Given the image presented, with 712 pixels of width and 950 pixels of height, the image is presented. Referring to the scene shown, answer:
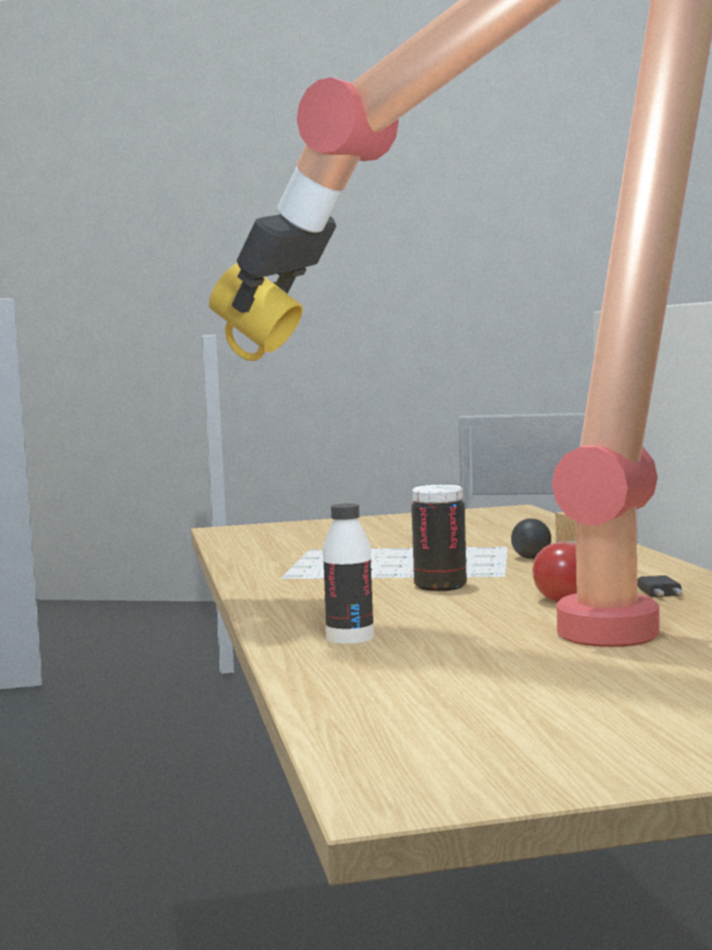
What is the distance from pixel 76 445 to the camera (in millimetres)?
4850

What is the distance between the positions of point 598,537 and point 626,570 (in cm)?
4.3

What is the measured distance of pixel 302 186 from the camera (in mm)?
1279

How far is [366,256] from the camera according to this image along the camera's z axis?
4.489 m

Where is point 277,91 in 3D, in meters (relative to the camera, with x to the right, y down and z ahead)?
(-0.307, -1.504, 4.485)

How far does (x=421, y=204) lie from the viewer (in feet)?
14.500

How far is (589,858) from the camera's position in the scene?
7.600ft

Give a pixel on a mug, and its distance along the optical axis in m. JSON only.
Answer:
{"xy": [257, 315], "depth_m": 1.345}

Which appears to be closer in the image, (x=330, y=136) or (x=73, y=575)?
(x=330, y=136)

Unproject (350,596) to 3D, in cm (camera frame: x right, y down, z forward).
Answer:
(-0.5, 12.5, 117.7)

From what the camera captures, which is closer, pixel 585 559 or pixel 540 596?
pixel 585 559

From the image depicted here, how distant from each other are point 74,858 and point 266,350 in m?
1.494

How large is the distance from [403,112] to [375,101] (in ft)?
0.117

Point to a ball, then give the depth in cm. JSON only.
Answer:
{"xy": [530, 537], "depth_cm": 156.1}

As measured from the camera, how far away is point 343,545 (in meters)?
1.173

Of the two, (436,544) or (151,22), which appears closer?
(436,544)

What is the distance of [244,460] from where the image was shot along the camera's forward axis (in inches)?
185.00

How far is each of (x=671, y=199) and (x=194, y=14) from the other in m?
3.899

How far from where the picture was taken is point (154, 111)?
460.2cm
